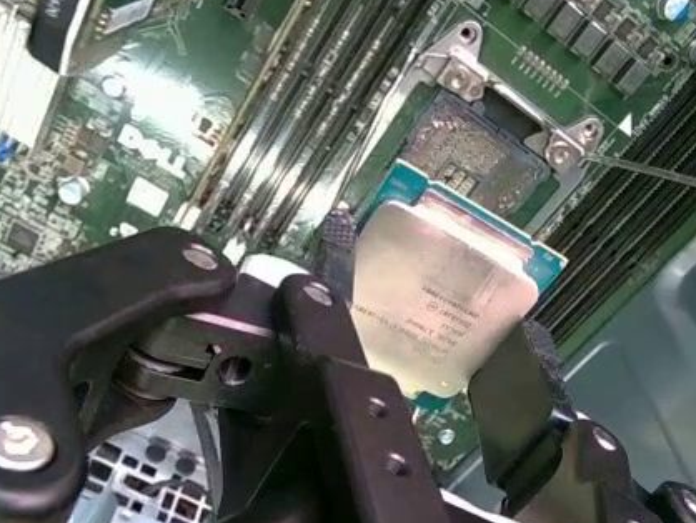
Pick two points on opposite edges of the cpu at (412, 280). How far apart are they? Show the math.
True size ≈ 4.0 cm
Opposite edges: (355, 244), (502, 337)
Size in pixels = sqrt((502 - 355)^2 + (337 - 244)^2) = 174 px
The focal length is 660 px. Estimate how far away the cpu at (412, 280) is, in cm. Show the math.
Distance = focal length * true size / size in pixels = 660 * 4.0 / 174 = 15.2 cm
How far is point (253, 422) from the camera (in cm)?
10.8
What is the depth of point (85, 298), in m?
0.083
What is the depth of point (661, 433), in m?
0.227
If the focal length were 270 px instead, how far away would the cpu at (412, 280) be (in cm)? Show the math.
Distance = focal length * true size / size in pixels = 270 * 4.0 / 174 = 6.2 cm
